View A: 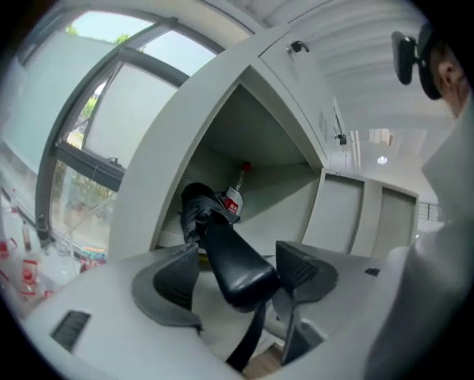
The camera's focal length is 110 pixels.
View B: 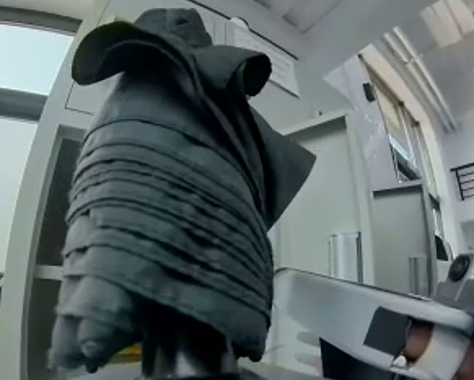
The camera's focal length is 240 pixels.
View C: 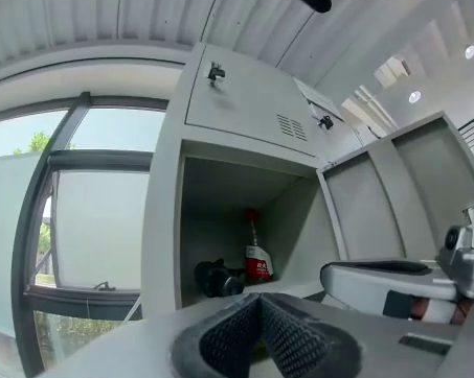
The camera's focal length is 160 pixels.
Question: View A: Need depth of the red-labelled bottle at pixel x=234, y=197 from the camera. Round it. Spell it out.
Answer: thirty-nine centimetres

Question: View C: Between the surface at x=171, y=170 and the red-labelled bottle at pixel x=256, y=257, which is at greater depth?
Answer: the red-labelled bottle at pixel x=256, y=257

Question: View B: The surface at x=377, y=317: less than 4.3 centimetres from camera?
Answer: no

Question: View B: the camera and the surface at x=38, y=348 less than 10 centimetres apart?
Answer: no

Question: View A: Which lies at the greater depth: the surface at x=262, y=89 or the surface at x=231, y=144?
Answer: the surface at x=231, y=144

